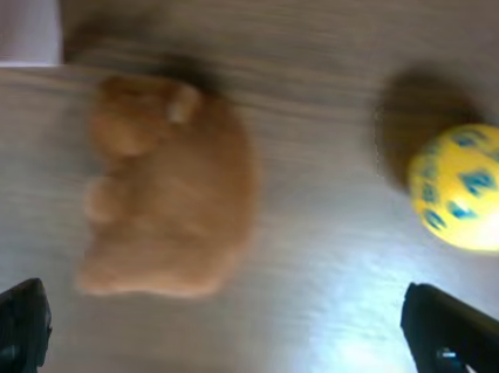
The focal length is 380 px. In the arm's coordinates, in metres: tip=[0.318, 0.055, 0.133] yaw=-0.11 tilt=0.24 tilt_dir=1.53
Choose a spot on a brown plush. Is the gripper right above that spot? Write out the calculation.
Brown plush: at (170, 201)
Spot straight below the gripper: (234, 196)
Offset right in the image ≈ -0.028 m
Offset up in the image ≈ 0.002 m
Image right, in the arm's axes = (cos(yaw), sin(yaw)) = (cos(-0.11), sin(-0.11)) = (0.994, -0.110)
Image up, in the arm's axes = (-sin(yaw), cos(yaw)) = (0.110, 0.994)
Move = offset right * image right + offset up * image up = -0.028 * (0.994, -0.110) + 0.002 * (0.110, 0.994) = (-0.028, 0.005) m
New position = tip + move = (0.318, 0.055) + (-0.028, 0.005) = (0.290, 0.060) m
Distance to move = sqrt((-0.028)^2 + 0.005^2) = 0.028 m
Lined up (within 0.02 m)? 0.028 >= 0.02, so no
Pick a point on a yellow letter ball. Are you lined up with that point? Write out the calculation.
Yellow letter ball: at (485, 184)
Spot straight below the gripper: (234, 196)
Offset right in the image ≈ 0.117 m
Offset up in the image ≈ 0.010 m
Image right, in the arm's axes = (cos(yaw), sin(yaw)) = (cos(-0.11), sin(-0.11)) = (0.994, -0.110)
Image up, in the arm's axes = (-sin(yaw), cos(yaw)) = (0.110, 0.994)
Move = offset right * image right + offset up * image up = 0.117 * (0.994, -0.110) + 0.010 * (0.110, 0.994) = (0.117, -0.003) m
New position = tip + move = (0.318, 0.055) + (0.117, -0.003) = (0.435, 0.052) m
Distance to move = sqrt(0.117^2 + (-0.003)^2) = 0.117 m
Lined up (within 0.02 m)? 0.117 >= 0.02, so no
